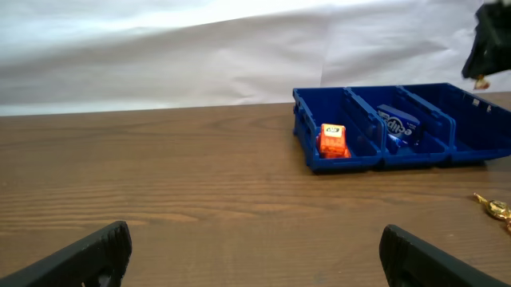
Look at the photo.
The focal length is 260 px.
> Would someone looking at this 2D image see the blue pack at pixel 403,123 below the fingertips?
no
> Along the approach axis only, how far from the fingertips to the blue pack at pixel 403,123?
13.1 inches
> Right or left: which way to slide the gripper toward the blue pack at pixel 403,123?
right
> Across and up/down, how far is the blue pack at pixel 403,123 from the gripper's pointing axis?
right by 9.0 inches, down by 3.3 inches
